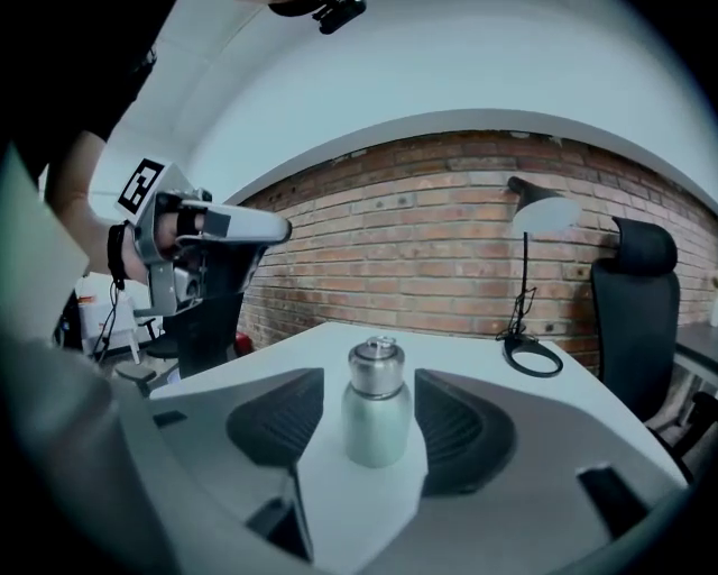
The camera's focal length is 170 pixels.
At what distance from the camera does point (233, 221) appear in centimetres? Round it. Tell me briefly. The depth is 12 cm.
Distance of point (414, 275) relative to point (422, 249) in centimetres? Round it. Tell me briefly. Around 9 cm, point to point.
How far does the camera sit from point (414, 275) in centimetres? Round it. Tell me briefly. 55 cm, roughly.
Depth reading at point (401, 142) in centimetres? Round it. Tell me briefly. That's 52 cm.
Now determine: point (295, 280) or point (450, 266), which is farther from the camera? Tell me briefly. Probably point (295, 280).
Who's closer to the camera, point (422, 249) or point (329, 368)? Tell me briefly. Point (329, 368) is in front.
